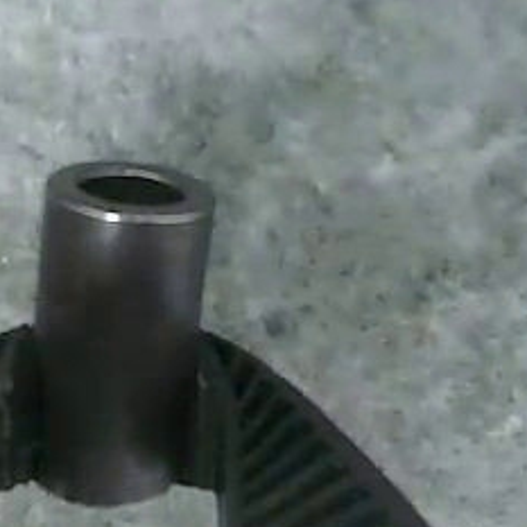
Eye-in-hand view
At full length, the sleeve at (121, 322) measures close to 4.0cm.
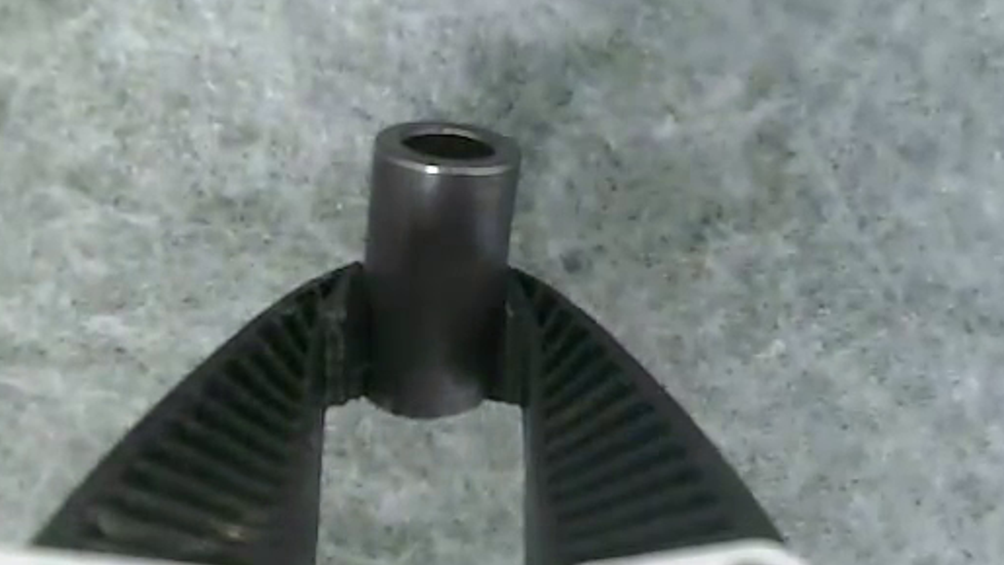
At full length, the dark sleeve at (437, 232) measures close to 4.0cm.
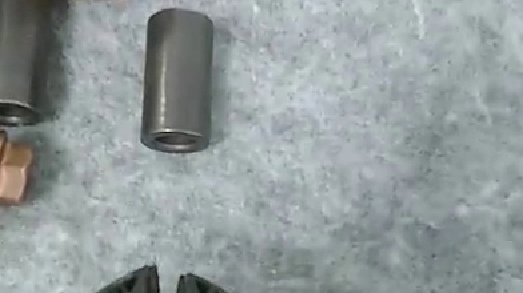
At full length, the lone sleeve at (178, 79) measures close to 3.8cm.
